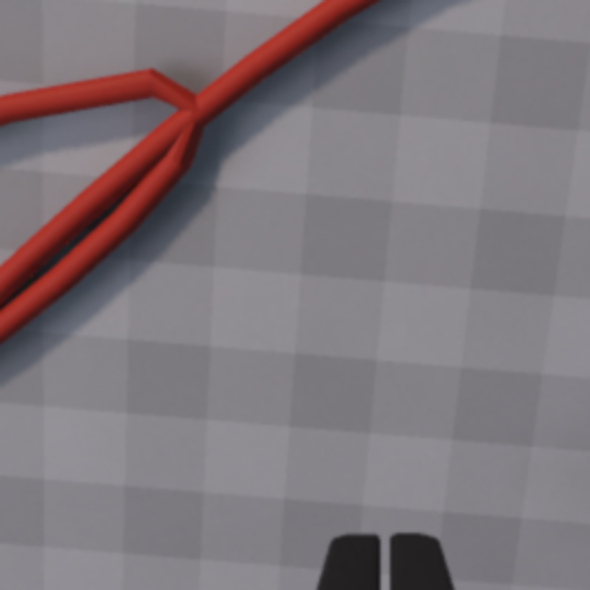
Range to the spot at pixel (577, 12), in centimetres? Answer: It's roughly 10.0 centimetres from the lens.
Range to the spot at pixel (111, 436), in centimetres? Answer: Estimated at 12.5 centimetres.
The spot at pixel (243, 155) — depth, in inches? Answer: 4.3 inches.
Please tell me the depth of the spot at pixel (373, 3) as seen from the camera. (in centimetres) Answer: That's 10.0 centimetres.
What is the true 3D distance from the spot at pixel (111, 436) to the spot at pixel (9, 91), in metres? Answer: Approximately 0.043 metres.
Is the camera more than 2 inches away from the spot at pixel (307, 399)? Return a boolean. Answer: true
